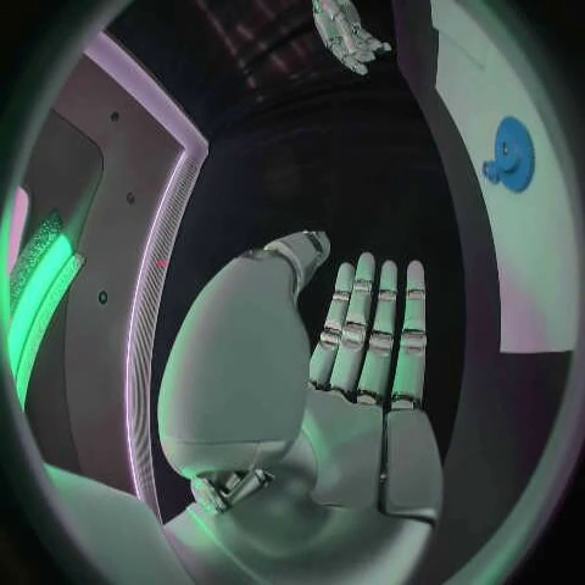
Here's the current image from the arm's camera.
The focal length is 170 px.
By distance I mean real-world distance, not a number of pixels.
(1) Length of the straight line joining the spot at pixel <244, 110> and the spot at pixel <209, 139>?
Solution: about 65.6 centimetres
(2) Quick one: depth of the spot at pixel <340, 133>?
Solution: about 74.6 centimetres
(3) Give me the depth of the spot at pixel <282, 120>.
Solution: about 98.9 centimetres
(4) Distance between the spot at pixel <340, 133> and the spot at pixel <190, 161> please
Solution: about 155.1 centimetres
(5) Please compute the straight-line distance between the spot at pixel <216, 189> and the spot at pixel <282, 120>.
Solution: about 68.5 centimetres
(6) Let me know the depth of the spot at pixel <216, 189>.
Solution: about 118.2 centimetres
